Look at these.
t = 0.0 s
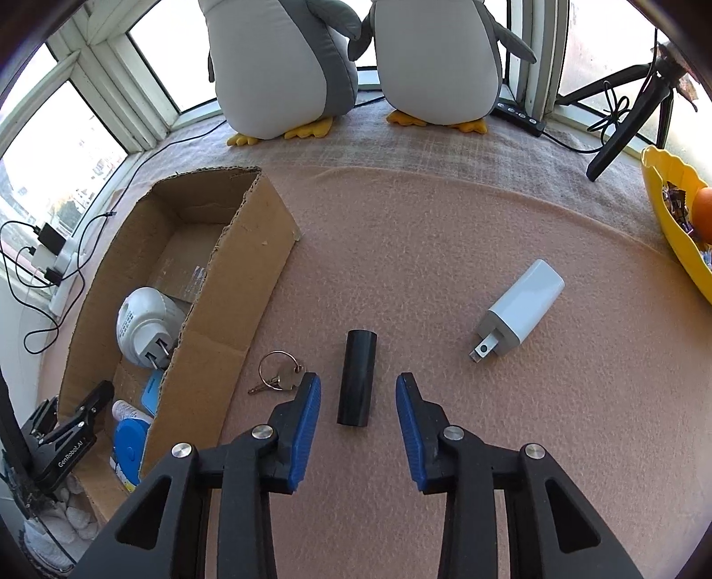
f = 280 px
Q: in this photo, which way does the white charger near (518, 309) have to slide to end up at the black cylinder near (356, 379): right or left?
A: left
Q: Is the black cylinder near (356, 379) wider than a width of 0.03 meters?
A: no
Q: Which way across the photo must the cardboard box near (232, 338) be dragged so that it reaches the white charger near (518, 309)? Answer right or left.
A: right
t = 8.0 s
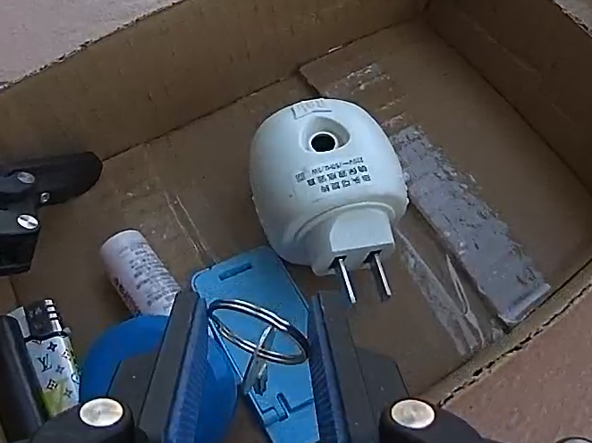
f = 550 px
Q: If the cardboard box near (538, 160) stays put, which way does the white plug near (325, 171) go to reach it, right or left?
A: right
